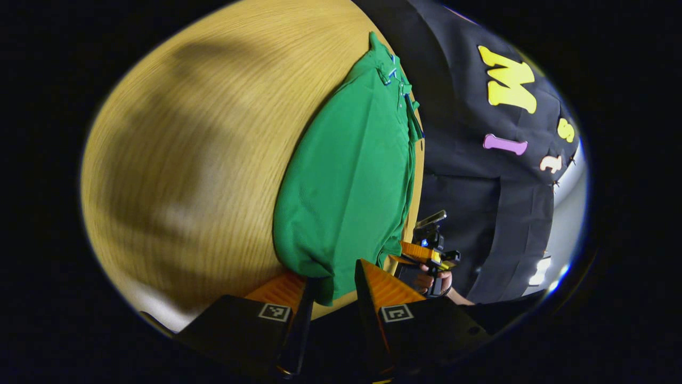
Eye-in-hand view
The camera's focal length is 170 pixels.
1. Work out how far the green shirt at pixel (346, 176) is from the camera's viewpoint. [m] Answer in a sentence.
The distance from the camera to the green shirt at pixel (346, 176) is 0.156 m.
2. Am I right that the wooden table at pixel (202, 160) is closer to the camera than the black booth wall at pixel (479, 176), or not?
Yes
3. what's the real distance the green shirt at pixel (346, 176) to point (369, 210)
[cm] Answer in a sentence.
The distance of the green shirt at pixel (346, 176) from point (369, 210) is about 7.6 cm.
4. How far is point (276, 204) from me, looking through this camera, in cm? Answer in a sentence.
The distance from the camera to point (276, 204) is 10.2 cm.
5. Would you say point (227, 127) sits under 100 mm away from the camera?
Yes
